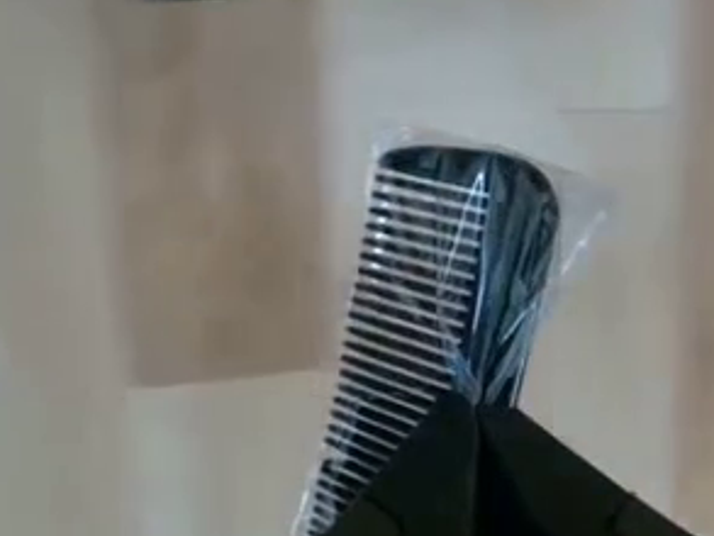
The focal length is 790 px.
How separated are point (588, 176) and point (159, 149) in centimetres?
9.8

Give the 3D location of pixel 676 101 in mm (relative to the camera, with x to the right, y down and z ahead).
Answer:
(77, -40, 189)

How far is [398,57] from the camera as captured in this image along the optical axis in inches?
6.87

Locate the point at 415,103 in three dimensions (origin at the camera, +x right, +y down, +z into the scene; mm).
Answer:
(13, -36, 176)

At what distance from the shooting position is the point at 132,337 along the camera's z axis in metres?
0.17

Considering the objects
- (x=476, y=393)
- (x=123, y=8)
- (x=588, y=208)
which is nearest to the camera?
(x=476, y=393)

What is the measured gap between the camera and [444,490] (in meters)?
0.07

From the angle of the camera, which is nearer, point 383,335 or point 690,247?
point 383,335

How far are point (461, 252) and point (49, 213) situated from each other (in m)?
0.09

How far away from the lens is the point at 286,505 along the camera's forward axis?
181 millimetres

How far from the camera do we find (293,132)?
0.17 metres

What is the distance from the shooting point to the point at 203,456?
17.6 cm

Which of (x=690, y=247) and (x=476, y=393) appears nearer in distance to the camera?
(x=476, y=393)

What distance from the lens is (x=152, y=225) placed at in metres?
0.17

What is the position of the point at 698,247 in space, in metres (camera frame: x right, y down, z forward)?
(0.086, -0.005, 0.195)

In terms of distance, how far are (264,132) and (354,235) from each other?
0.097 ft

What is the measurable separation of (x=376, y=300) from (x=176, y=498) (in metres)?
0.08

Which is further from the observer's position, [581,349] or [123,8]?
[581,349]

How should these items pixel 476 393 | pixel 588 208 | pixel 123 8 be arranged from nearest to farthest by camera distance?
pixel 476 393
pixel 123 8
pixel 588 208

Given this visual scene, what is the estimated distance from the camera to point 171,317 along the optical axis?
0.17m

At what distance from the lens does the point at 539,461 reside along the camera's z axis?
8.2cm

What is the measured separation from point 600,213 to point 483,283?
3.18 inches
